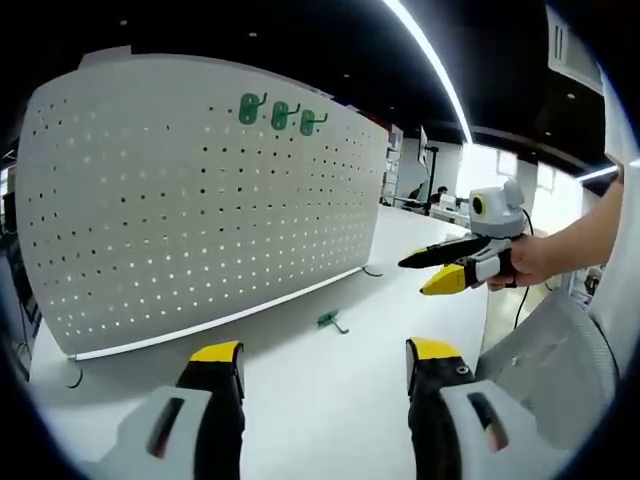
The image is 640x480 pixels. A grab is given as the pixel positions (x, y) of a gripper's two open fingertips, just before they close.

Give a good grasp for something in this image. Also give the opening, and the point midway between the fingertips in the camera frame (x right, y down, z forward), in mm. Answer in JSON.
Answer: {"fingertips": [[310, 316], [344, 320]], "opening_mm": 59, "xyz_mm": [8, 126, 348]}

